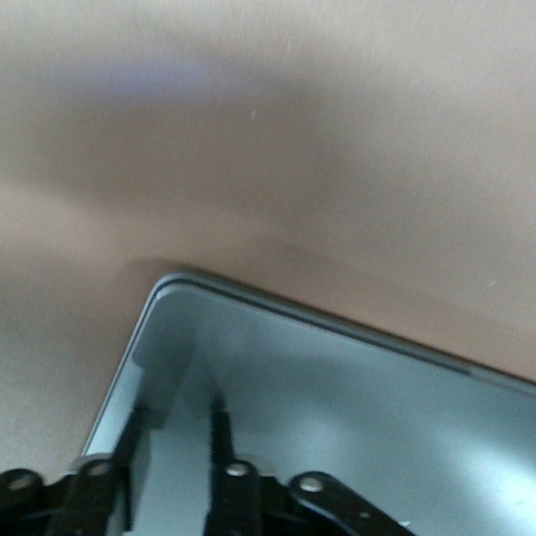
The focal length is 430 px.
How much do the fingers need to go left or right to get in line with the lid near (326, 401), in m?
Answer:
Right by 0.058 m
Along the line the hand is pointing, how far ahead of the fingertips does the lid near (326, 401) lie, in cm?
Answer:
About 0.6 cm
